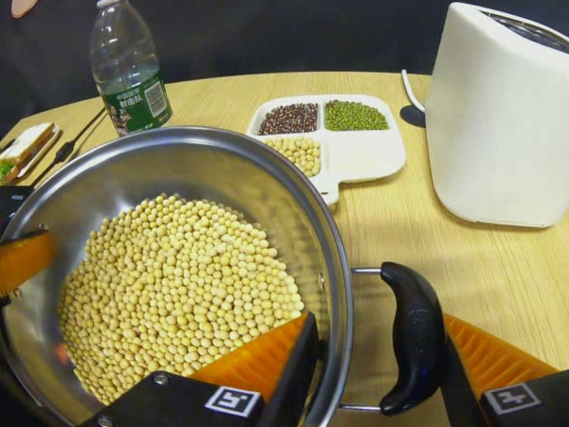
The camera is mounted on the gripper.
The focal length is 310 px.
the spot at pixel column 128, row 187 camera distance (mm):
232
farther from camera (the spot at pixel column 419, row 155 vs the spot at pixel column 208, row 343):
spot at pixel column 419, row 155
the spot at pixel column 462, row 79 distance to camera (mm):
178
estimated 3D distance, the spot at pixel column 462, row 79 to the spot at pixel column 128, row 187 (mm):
286
